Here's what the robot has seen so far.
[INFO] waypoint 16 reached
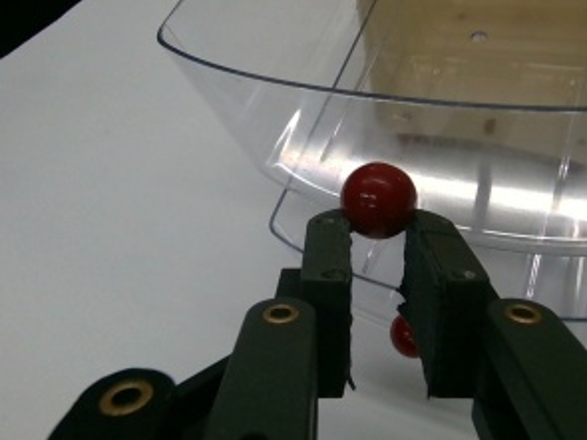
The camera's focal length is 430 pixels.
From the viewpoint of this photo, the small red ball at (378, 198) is 96 millimetres away.
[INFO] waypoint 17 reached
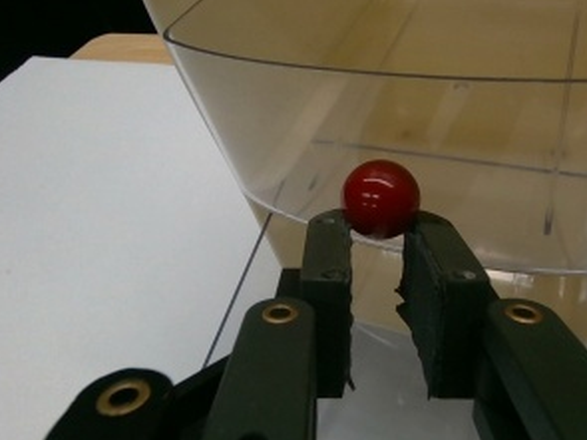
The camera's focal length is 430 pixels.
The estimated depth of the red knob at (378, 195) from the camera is 94 millimetres.
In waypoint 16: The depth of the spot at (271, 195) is 266 millimetres.
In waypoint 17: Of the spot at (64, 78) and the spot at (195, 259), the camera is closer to the spot at (195, 259).
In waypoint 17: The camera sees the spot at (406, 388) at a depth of 197 millimetres.
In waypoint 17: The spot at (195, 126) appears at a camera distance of 377 millimetres.
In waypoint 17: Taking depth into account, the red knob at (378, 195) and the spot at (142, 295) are 219 millimetres apart.
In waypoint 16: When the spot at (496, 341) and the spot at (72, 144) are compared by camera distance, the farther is the spot at (72, 144).
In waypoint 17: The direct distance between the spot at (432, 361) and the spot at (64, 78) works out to 538 millimetres.
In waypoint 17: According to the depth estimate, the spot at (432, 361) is 77 millimetres from the camera.
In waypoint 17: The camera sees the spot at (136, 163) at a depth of 364 millimetres.
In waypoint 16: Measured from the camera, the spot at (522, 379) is 55 millimetres away.
